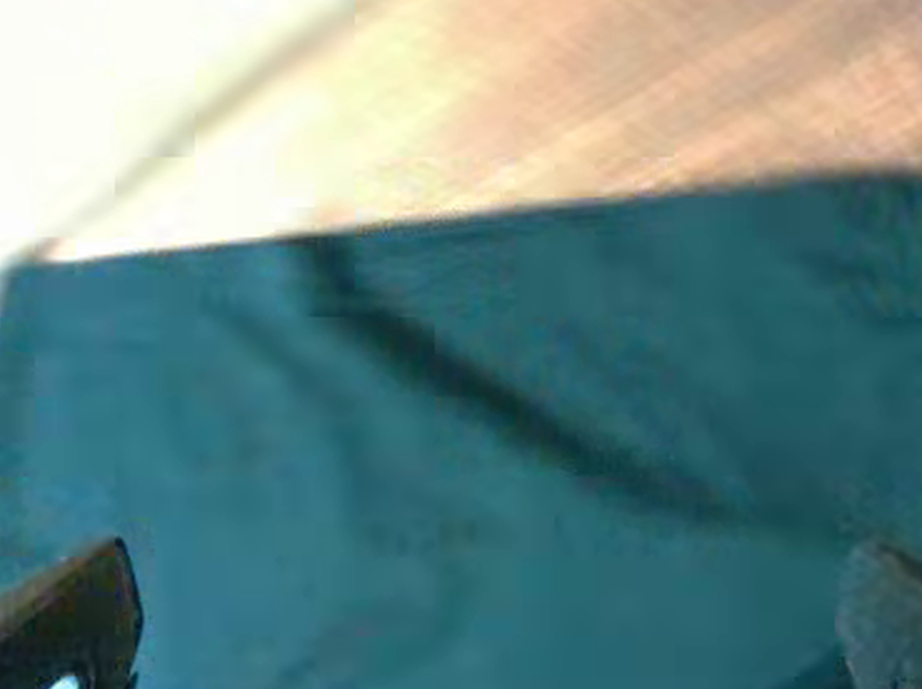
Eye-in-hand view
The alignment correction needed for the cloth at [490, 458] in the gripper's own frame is 0.7cm to the left and 9.8cm down.
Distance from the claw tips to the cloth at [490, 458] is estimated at 18.5cm.
